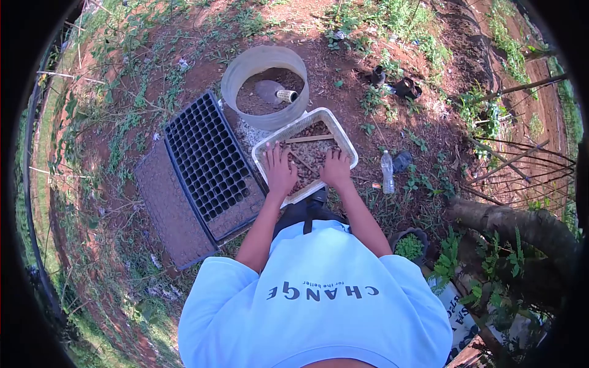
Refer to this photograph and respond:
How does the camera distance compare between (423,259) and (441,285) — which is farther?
(423,259)

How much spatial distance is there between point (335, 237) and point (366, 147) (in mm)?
1097

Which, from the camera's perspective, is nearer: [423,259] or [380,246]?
[380,246]

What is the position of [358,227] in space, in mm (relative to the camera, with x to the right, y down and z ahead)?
(134, 100, 429)

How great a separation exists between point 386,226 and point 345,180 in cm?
101.6

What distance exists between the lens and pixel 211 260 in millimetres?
326

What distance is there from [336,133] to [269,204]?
1.041 ft

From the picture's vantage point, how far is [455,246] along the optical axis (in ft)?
2.635

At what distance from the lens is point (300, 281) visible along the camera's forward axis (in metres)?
0.257

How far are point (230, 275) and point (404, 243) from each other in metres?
1.146

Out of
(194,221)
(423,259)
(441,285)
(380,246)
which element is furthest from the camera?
(423,259)

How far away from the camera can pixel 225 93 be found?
465 millimetres

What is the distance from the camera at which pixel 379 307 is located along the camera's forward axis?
195 mm

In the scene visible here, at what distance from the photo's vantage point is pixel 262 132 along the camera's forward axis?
659 mm

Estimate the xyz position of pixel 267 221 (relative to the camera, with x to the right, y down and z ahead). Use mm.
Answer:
(-87, 93, 470)

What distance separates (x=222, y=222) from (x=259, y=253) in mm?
300

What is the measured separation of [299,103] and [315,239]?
1.204ft

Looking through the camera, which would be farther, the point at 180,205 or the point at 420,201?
the point at 420,201

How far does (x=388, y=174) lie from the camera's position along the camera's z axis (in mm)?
1265

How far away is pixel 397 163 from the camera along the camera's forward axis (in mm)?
1291

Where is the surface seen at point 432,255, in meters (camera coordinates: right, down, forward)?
(1.050, 0.564, 1.161)

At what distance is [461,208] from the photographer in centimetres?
100.2

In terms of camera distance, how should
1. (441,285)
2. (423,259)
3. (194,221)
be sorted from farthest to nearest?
(423,259)
(441,285)
(194,221)
